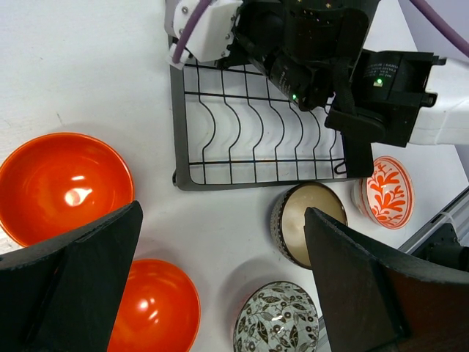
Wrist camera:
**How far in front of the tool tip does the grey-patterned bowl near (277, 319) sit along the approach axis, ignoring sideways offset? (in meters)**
0.015 m

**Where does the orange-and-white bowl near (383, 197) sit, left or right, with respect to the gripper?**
Right

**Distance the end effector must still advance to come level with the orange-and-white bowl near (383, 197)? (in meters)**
0.209 m

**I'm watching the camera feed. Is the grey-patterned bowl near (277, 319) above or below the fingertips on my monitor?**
Below

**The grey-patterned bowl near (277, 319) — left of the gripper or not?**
No

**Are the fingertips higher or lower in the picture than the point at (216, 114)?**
Lower

